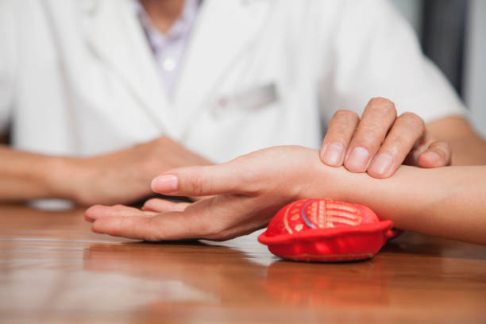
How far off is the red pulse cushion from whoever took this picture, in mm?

From the lens, the red pulse cushion is about 460 millimeters away.

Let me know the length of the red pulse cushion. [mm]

Physically, the red pulse cushion is about 100 millimeters in length.

